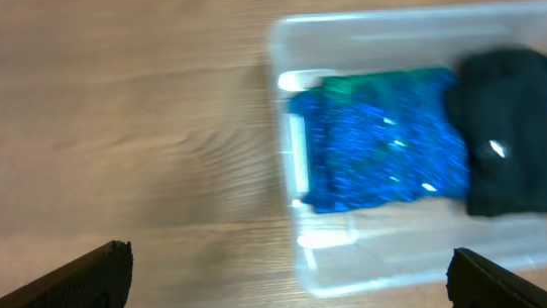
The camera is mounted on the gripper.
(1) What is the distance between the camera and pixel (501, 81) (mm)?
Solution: Around 382 millimeters
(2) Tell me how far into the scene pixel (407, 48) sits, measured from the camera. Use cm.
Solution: Around 39.8 centimeters
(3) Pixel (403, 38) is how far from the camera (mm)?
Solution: Around 373 millimeters
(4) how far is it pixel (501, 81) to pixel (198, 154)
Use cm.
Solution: Around 39.5 centimeters
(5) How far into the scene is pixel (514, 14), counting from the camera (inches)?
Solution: Around 13.2 inches
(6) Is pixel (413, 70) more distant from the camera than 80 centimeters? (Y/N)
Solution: N
